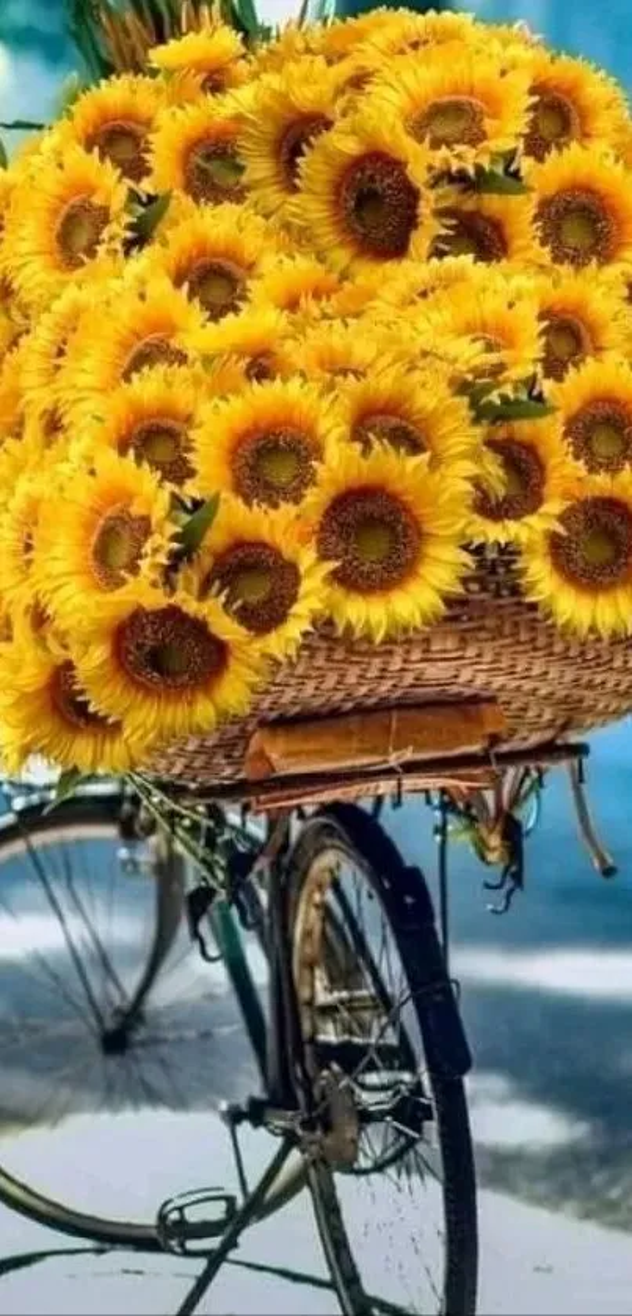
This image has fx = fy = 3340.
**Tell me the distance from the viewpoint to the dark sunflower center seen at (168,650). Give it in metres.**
3.43 metres

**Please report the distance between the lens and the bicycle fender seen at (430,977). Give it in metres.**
4.00 metres

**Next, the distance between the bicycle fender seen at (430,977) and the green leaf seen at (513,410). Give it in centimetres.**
84 centimetres

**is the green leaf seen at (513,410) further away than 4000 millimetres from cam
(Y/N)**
N

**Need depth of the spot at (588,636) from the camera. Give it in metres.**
3.46 metres

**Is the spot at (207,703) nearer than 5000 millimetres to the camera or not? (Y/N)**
Y

